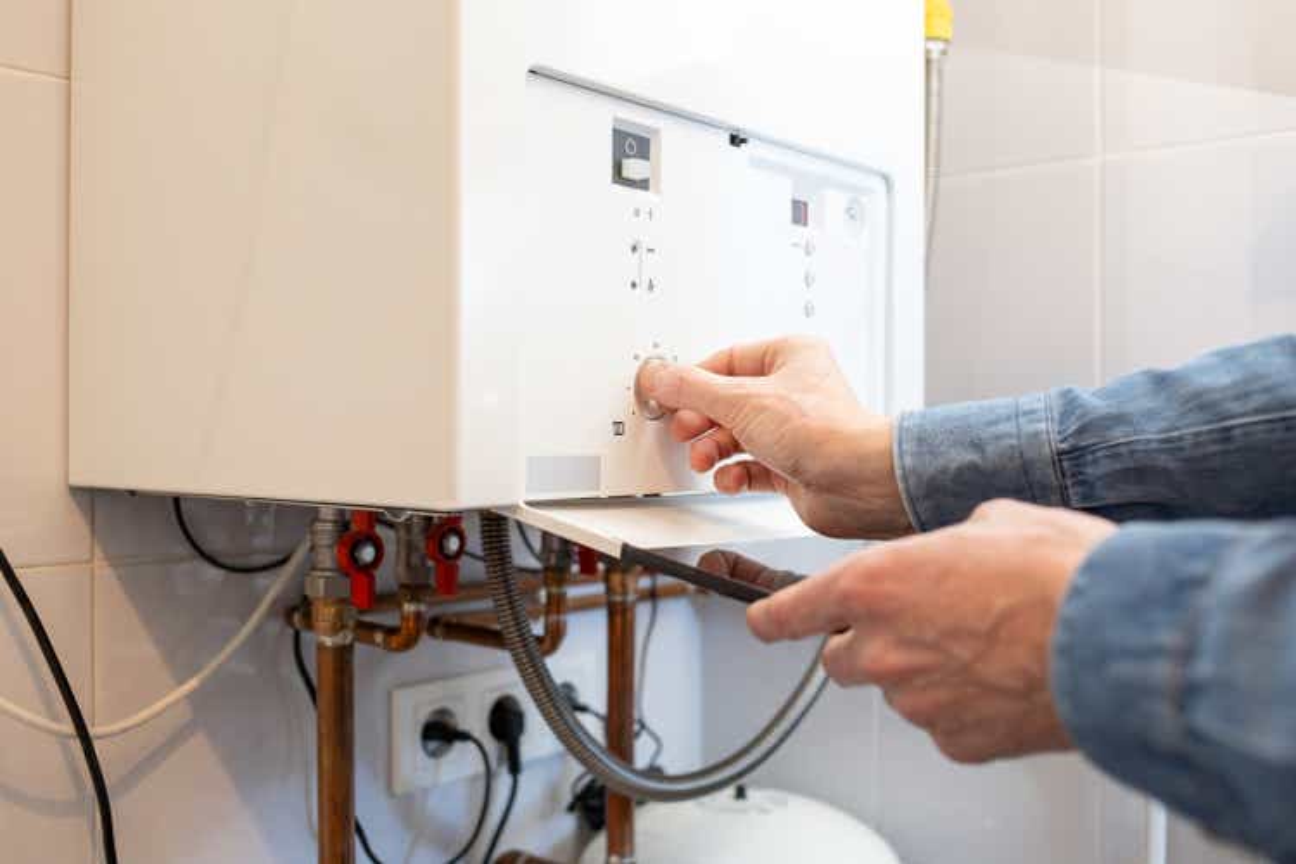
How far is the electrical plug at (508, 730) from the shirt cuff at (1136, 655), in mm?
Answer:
around 613 millimetres
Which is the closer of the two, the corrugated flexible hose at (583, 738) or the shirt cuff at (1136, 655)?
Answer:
the shirt cuff
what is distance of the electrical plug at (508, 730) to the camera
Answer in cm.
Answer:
around 120.5 centimetres
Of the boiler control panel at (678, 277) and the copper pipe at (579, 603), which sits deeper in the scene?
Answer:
the copper pipe
